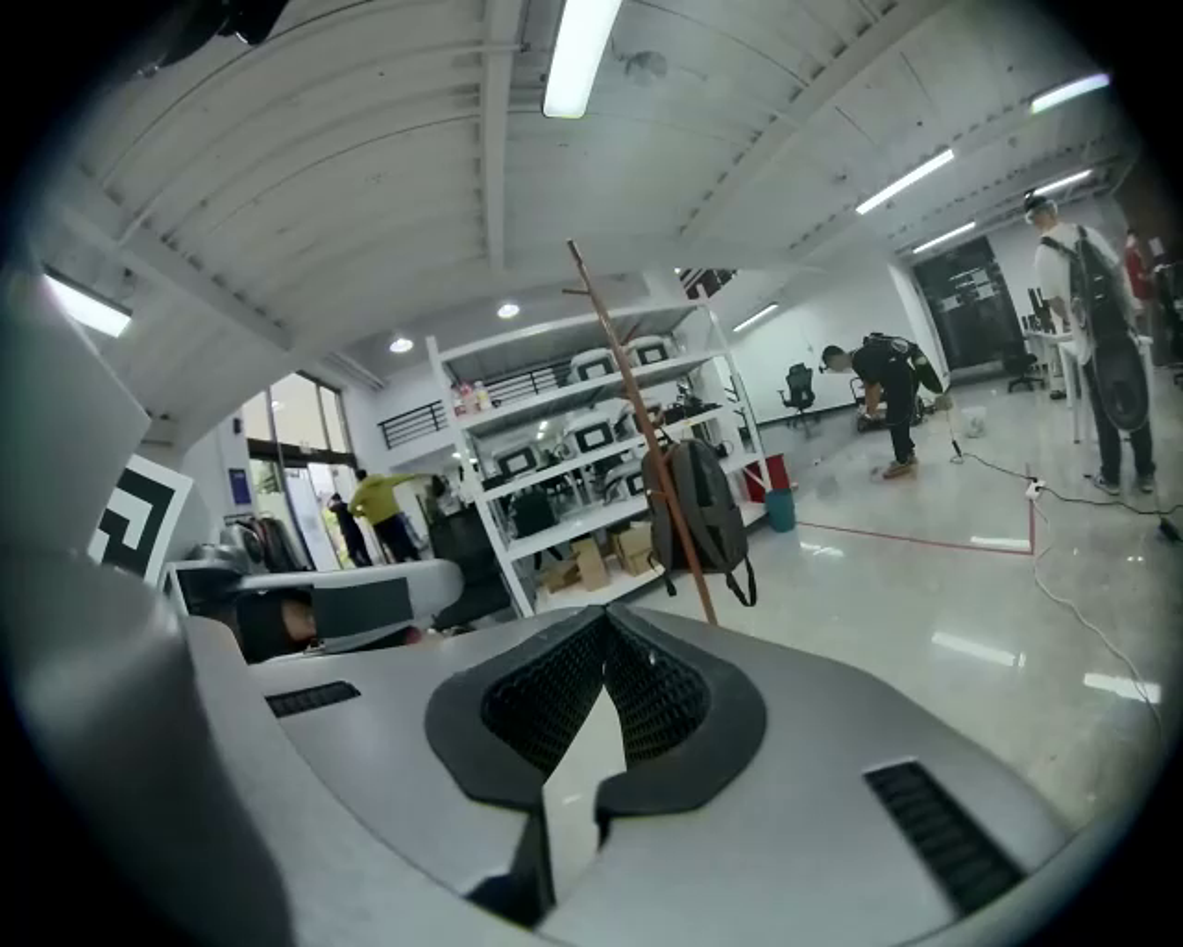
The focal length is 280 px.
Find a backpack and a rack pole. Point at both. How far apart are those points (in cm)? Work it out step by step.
Backpack: pixel (692, 461), depth ≈ 79.1 cm
Rack pole: pixel (668, 494), depth ≈ 82.8 cm
Offset in the image plane ≈ 11.8 cm
Depth offset = 82.8 - 79.1 = 3.7 cm
Distance = sqrt(offset in the image plane^2 + depth offset^2) = sqrt(11.8^2 + 3.7^2) = 12.4 cm
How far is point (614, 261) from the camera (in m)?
2.244
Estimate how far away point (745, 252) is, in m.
2.685
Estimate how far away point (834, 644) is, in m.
0.816
